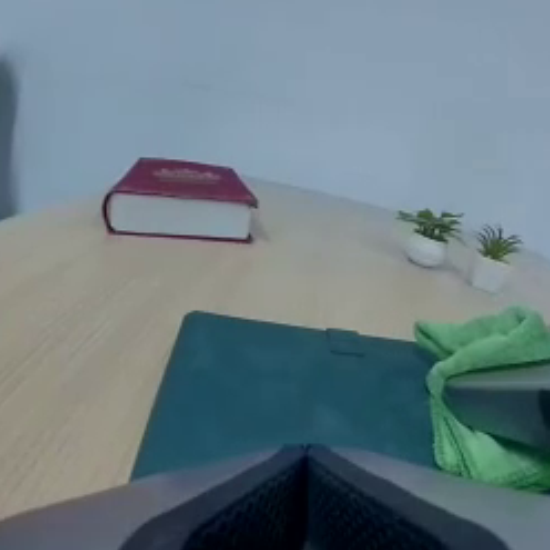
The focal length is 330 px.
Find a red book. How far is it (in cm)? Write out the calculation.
Position in the image: (178, 200)
Edges: (108, 195), (258, 205)
Span in pixels = √((258 − 108)² + (205 − 195)²) = 150 px
Real span ≈ 17.0 cm
Distance from the camera = focal length × real span ÷ span in pixels = 330 × 17.0 ÷ 150 = 37.4 cm
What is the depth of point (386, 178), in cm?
88.1
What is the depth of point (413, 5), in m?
0.698
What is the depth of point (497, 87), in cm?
75.1
